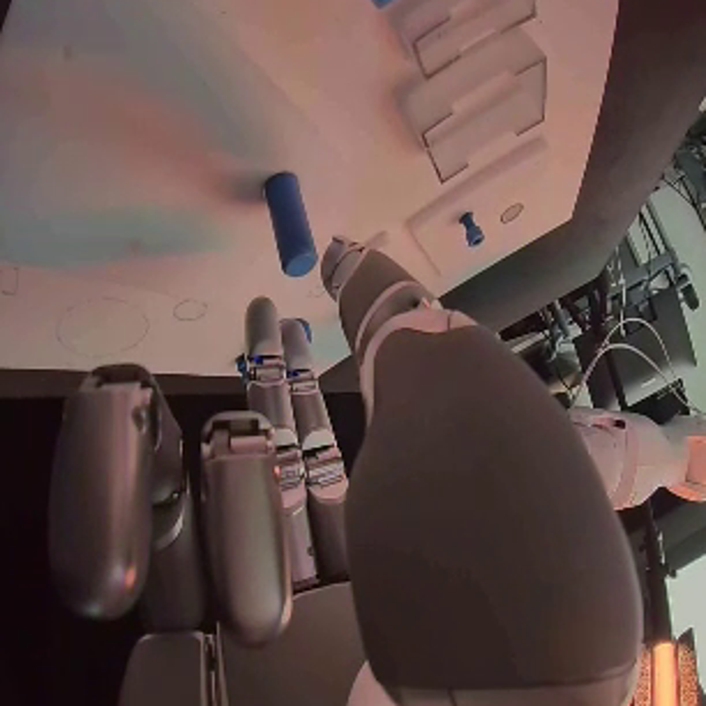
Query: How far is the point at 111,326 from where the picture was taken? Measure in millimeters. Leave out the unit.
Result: 181
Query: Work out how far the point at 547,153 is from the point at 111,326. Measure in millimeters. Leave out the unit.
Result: 322
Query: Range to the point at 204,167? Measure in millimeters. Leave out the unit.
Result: 128
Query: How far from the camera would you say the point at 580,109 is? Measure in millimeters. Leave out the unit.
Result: 157
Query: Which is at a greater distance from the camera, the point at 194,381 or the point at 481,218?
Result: point at 194,381
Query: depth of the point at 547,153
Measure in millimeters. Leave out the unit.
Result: 185
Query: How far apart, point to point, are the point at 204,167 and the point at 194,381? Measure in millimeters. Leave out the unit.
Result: 222
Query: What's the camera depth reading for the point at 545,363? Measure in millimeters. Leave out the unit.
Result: 1572
